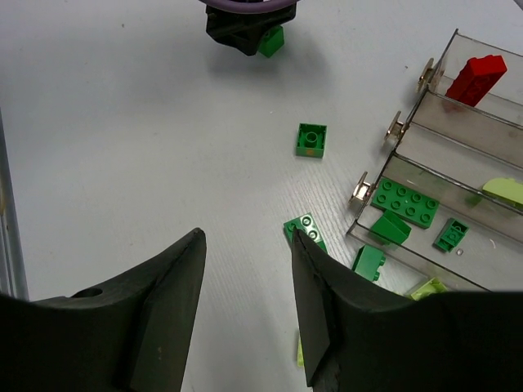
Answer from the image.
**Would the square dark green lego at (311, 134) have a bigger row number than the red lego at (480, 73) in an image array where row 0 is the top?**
yes

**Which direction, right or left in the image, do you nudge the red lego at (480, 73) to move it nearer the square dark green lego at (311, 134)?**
left

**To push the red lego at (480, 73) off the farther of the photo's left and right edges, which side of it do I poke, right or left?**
right

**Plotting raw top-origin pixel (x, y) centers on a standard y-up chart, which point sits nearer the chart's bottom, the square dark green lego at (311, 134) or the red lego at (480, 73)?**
the red lego

